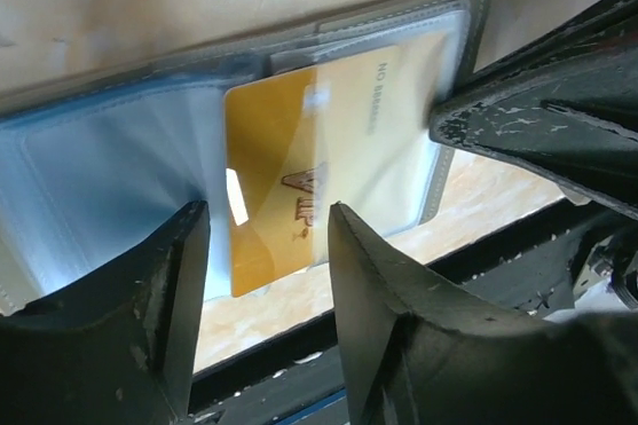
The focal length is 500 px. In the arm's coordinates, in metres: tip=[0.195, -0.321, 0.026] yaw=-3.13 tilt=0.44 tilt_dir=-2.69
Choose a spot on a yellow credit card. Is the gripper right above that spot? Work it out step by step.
Yellow credit card: pixel (325, 123)
Going straight down, the gripper lands at: (254, 198)
Error right in the image ≈ 0.024 m
Error up in the image ≈ 0.022 m
Image right, in the arm's axes = (cos(yaw), sin(yaw)) = (cos(-3.13), sin(-3.13)) = (-1.000, -0.012)
Image up, in the arm's axes = (-sin(yaw), cos(yaw)) = (0.012, -1.000)
Move = error right × image right + error up × image up = 0.024 × (-1.000, -0.012) + 0.022 × (0.012, -1.000) = (-0.024, -0.022) m
Goal = tip + move = (0.195, -0.321) + (-0.024, -0.022) = (0.171, -0.343) m
Length of the move = √((-0.024)² + (-0.022)²) = 0.033 m
Lined up (within 0.02 m)? 0.033 ≥ 0.02, so no
